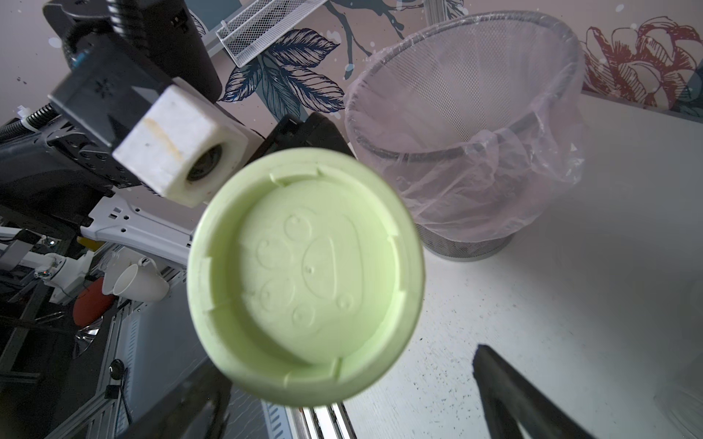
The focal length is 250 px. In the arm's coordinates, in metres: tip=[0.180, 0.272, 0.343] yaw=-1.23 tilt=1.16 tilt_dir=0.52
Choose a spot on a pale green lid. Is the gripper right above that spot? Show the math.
Pale green lid: pixel (306, 267)
Spot straight below the gripper: (354, 357)
Offset right in the picture ≈ -0.006 m
Offset up in the picture ≈ 0.021 m
Picture right, in the arm's axes = (cos(yaw), sin(yaw)) = (cos(-1.23), sin(-1.23)) = (0.334, -0.942)
Picture up, in the arm's axes = (-sin(yaw), cos(yaw)) = (0.942, 0.334)
Move = offset right × picture right + offset up × picture up = -0.006 × (0.334, -0.942) + 0.021 × (0.942, 0.334) = (0.018, 0.013) m
Goal = tip + move = (0.180, 0.272) + (0.018, 0.013) = (0.198, 0.285) m
Distance to move = √(0.018² + 0.013²) = 0.022 m
Lined up (within 0.02 m)? 0.022 ≥ 0.02, so no
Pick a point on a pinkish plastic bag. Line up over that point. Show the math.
Pinkish plastic bag: pixel (447, 93)
Spot straight below the gripper: (354, 357)
Offset right in the picture ≈ 0.103 m
Offset up in the picture ≈ 0.369 m
Picture right, in the arm's axes = (cos(yaw), sin(yaw)) = (cos(-1.23), sin(-1.23)) = (0.334, -0.942)
Picture up, in the arm's axes = (-sin(yaw), cos(yaw)) = (0.942, 0.334)
Move = offset right × picture right + offset up × picture up = 0.103 × (0.334, -0.942) + 0.369 × (0.942, 0.334) = (0.382, 0.026) m
Goal = tip + move = (0.180, 0.272) + (0.382, 0.026) = (0.562, 0.298) m
Distance to move = √(0.382² + 0.026²) = 0.383 m
Lined up to begin with (within 0.02 m)? 0.383 ≥ 0.02, so no
